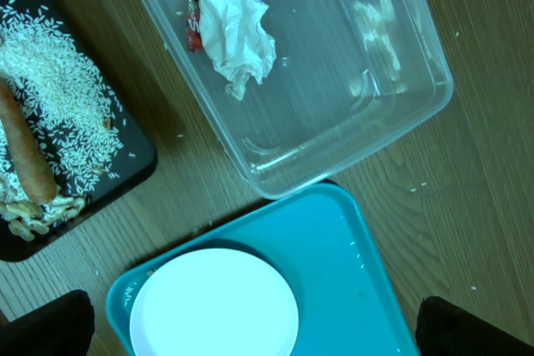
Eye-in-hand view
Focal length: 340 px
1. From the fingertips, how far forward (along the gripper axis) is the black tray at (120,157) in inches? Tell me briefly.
9.9 inches in the pointing direction.
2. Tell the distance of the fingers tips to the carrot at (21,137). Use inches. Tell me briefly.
Distance is 12.4 inches.
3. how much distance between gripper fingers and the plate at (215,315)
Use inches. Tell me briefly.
Around 12.2 inches, I'd say.
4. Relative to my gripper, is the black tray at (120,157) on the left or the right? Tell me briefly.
Hmm, left.
